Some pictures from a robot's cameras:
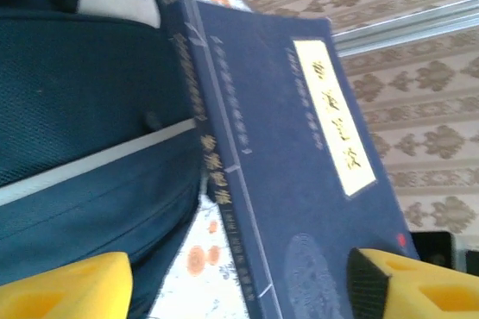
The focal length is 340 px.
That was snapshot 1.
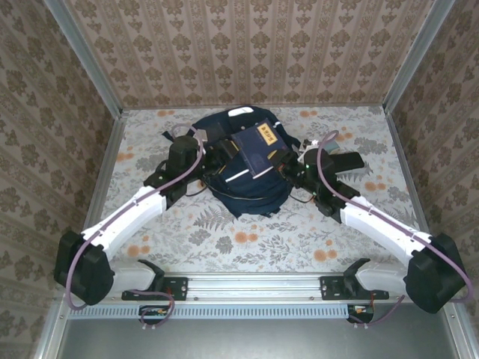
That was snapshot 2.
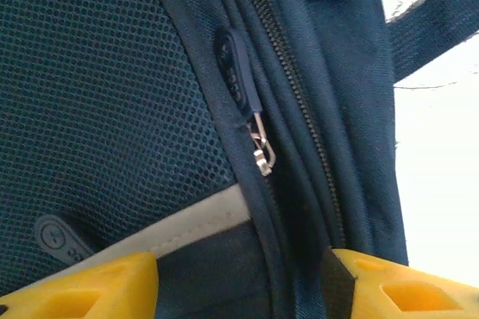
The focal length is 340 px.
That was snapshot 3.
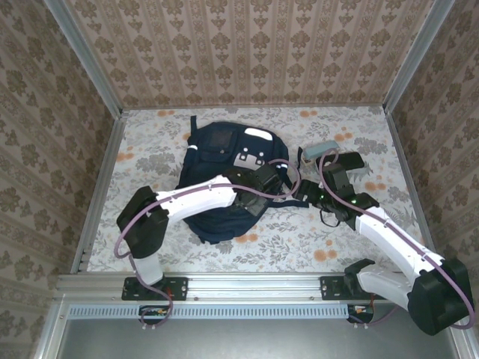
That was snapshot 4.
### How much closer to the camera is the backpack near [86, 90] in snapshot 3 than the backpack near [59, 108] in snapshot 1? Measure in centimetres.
12.7 cm

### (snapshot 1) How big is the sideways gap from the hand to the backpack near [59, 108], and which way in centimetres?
12.0 cm to the left

